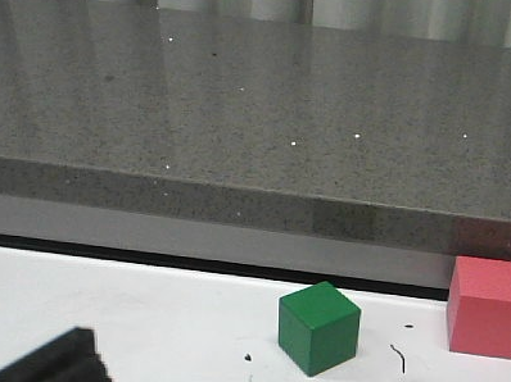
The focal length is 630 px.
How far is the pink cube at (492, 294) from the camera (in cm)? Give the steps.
Actual span ≈ 8.1 cm
Endpoints: (485, 354), (496, 261)
Span in pixels = √((496 - 485)² + (354 - 261)²) = 94 px
Distance from the camera = focal length · actual span / span in pixels = 630 · 8.1 / 94 = 54.3 cm
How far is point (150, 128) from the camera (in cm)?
65.7
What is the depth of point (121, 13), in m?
1.062
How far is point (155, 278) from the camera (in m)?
0.594
